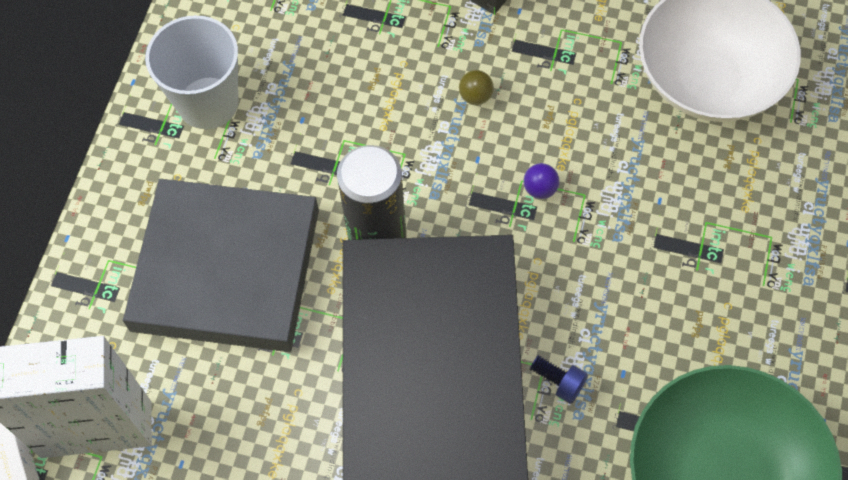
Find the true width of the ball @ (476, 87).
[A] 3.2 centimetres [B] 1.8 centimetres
[A] 3.2 centimetres
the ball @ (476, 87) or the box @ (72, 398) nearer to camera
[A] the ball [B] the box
[B] the box
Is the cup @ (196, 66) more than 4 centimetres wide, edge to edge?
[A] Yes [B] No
[A] Yes
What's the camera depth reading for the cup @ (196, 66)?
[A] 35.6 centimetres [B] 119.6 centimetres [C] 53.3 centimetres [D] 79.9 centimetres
[B] 119.6 centimetres
